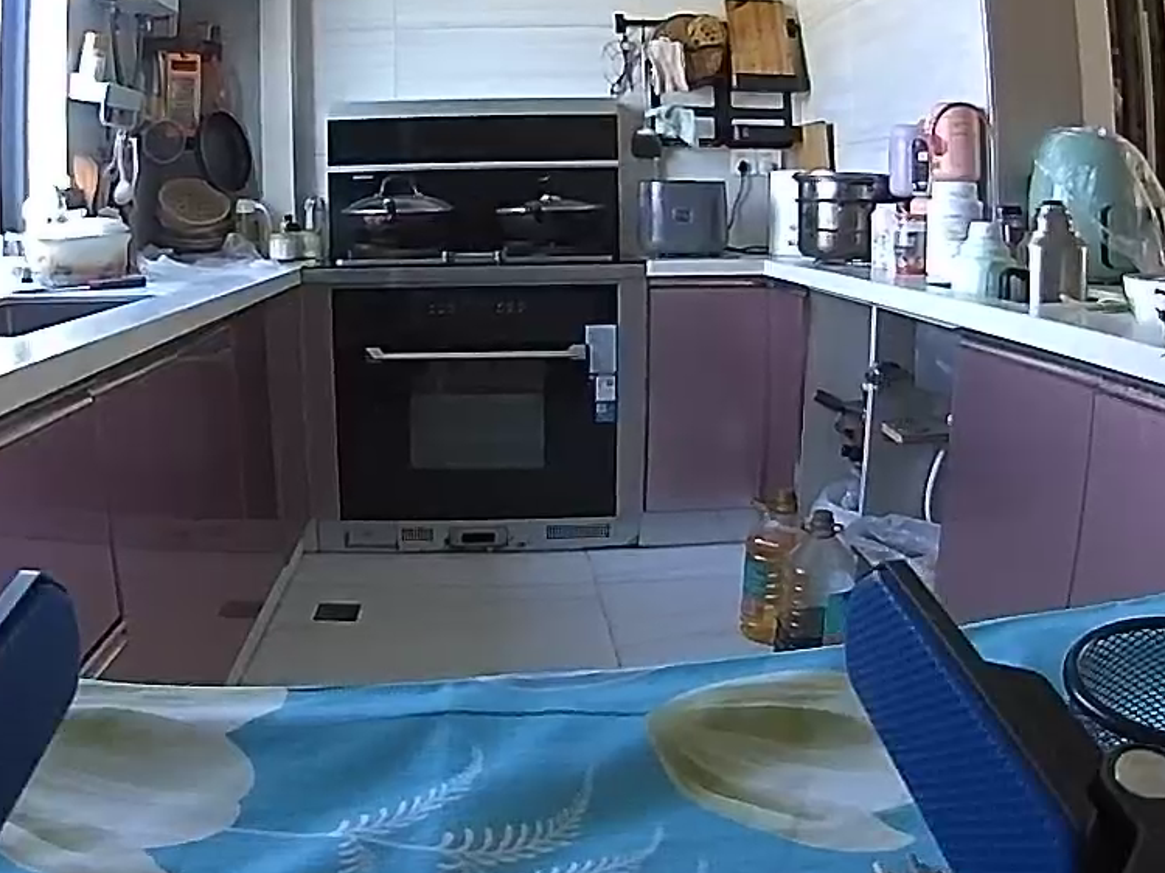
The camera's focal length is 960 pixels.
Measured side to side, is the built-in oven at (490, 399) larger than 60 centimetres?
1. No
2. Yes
2
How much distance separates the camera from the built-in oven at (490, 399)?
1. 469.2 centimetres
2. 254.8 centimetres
2
